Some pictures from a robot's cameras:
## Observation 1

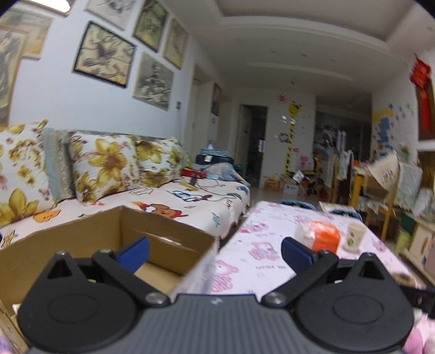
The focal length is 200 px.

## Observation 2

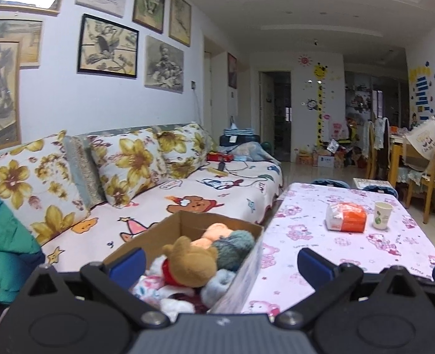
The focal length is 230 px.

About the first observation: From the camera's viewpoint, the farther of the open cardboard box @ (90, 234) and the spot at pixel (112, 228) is the spot at pixel (112, 228).
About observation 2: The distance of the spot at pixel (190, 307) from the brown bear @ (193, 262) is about 6.5 cm.
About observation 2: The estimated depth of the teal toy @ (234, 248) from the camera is 35.6 cm.
